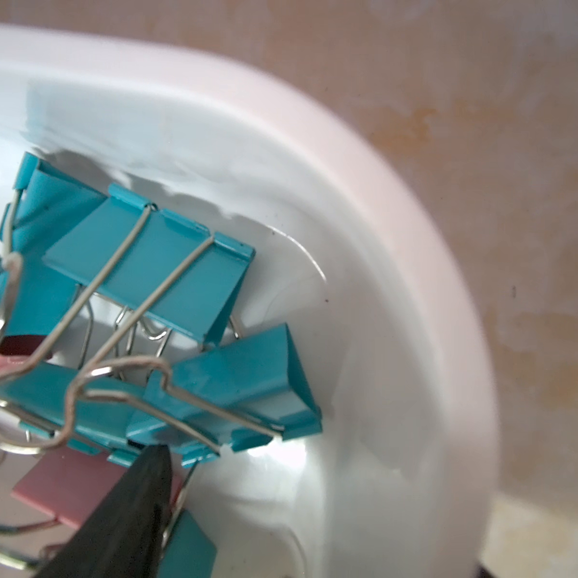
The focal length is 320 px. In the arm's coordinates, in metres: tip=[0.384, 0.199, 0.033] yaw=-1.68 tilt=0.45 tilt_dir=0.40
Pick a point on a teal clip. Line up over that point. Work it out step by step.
Teal clip: at (228, 394)
Spot straight below the gripper: (258, 452)
Offset right in the picture ~ -0.006 m
Offset up in the picture ~ 0.021 m
Picture right, in the arm's axes = (cos(yaw), sin(yaw)) = (cos(-1.68), sin(-1.68)) = (-0.109, -0.994)
Picture up, in the arm's axes = (-sin(yaw), cos(yaw)) = (0.994, -0.109)
Move = offset right * picture right + offset up * picture up = -0.006 * (-0.109, -0.994) + 0.021 * (0.994, -0.109) = (0.022, 0.004) m
Goal = tip + move = (0.384, 0.199) + (0.022, 0.004) = (0.406, 0.203) m
Length of the move = sqrt(0.022**2 + 0.004**2) = 0.022 m
Lined up already (within 0.02 m)? 0.022 >= 0.02, so no
